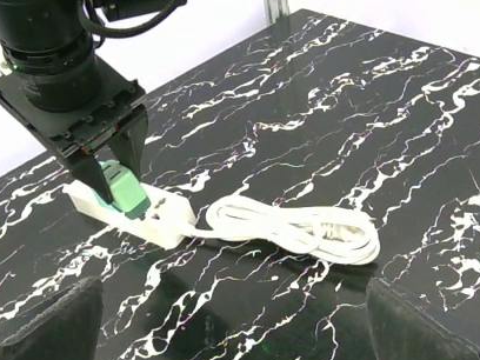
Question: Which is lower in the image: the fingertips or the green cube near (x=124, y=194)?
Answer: The fingertips.

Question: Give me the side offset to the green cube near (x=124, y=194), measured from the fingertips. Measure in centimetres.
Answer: 9.8 cm left.

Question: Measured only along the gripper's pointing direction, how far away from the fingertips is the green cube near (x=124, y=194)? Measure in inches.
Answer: 8.2 in.

